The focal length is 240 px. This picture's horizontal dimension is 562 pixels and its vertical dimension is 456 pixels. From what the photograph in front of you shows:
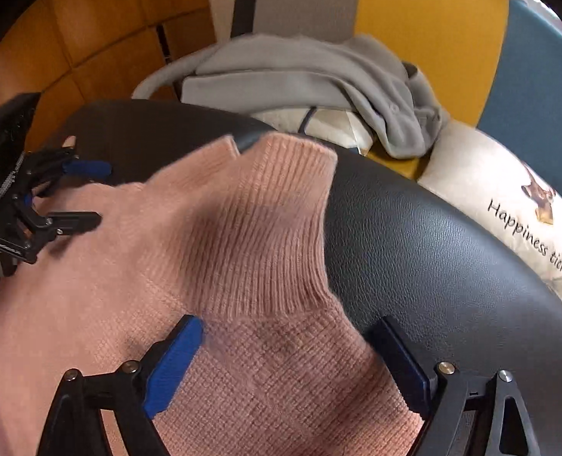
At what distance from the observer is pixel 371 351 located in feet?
0.320

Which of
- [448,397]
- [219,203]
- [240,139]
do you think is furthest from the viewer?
[240,139]

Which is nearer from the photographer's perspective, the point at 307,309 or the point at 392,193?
the point at 307,309

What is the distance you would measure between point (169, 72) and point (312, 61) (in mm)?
395

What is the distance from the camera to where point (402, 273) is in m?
0.132

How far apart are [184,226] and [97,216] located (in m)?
0.095

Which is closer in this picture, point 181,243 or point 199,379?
point 199,379

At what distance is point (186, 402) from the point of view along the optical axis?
0.293ft

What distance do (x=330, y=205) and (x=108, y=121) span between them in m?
0.440

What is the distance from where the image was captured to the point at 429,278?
0.127 m

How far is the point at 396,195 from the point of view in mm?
165

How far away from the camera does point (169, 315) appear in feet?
0.393

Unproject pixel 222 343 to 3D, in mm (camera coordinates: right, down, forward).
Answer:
(-31, 59, 109)

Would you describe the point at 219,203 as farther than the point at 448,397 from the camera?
Yes

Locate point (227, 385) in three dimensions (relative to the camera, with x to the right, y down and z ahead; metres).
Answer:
(-0.028, 0.077, 0.096)

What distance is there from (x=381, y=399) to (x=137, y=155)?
12.43 inches

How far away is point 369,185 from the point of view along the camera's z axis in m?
0.172

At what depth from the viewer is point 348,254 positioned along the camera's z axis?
14.4 cm

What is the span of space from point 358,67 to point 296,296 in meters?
0.488

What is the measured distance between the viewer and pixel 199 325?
0.360 ft

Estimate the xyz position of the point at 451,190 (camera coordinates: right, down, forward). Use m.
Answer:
(0.275, -0.069, 0.307)

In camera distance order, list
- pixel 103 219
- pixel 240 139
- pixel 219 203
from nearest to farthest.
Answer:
pixel 219 203
pixel 103 219
pixel 240 139

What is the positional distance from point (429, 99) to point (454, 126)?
0.082 m
